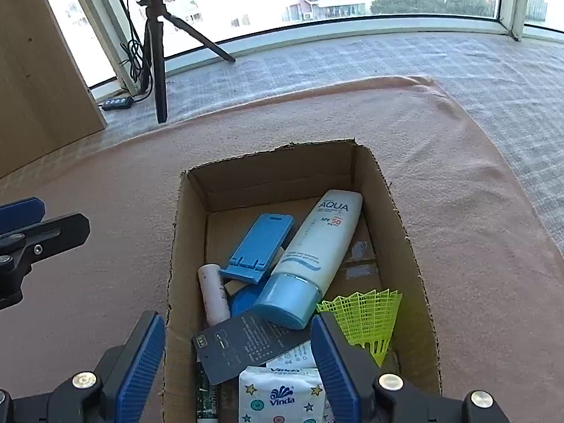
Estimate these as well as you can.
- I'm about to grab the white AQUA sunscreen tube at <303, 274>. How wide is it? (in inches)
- About 1.6 inches
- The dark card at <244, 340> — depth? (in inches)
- About 8.9 inches
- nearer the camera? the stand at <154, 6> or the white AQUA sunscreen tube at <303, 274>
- The white AQUA sunscreen tube
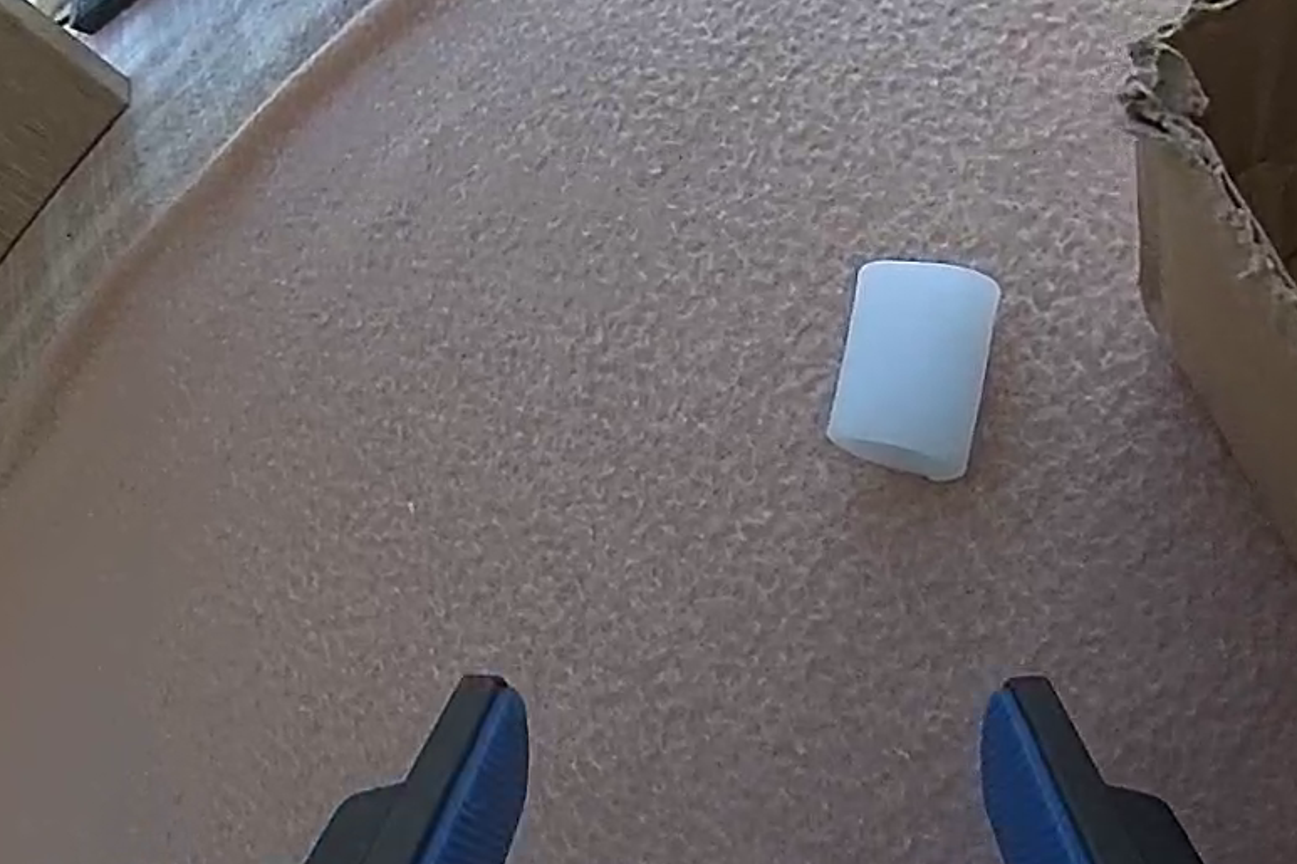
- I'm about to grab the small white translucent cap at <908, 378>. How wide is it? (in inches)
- About 0.8 inches
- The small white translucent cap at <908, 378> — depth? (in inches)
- About 5.7 inches
